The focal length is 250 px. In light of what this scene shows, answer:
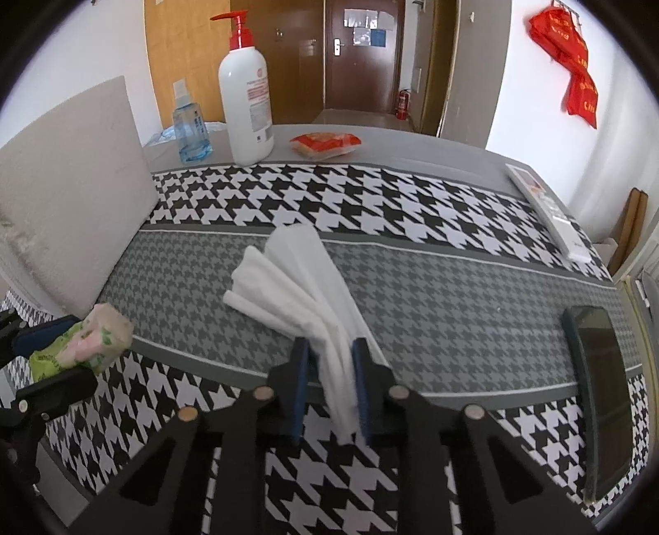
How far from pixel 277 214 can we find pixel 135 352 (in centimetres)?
15.5

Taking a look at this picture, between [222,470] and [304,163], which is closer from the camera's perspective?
[222,470]

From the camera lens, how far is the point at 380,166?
0.26 metres

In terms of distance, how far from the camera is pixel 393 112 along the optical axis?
2.94m

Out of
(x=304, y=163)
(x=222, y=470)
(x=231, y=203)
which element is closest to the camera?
(x=222, y=470)

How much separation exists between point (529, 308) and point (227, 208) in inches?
10.64

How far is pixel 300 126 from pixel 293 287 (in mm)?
339

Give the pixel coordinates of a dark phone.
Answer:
[597, 379]

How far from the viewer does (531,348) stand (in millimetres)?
125

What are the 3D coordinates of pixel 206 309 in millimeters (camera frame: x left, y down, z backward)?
(79, 19, -147)

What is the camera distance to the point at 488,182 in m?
0.26

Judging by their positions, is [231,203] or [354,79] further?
[354,79]

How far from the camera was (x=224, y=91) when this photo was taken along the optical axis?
195mm

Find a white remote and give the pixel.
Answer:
(547, 214)

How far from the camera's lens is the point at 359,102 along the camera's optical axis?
2.90 metres

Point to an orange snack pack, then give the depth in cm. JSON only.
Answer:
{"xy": [325, 144], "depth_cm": 25.5}

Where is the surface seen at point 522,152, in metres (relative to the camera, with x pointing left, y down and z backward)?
(-0.961, -0.640, -0.863)

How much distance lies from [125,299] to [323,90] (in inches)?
148.60

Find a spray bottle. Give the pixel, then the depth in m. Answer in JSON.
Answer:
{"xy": [189, 128], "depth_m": 0.259}

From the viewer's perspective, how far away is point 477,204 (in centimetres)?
22.4

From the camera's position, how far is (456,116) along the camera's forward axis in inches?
48.98

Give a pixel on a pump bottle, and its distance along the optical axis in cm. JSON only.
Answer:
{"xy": [246, 91], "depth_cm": 19.9}
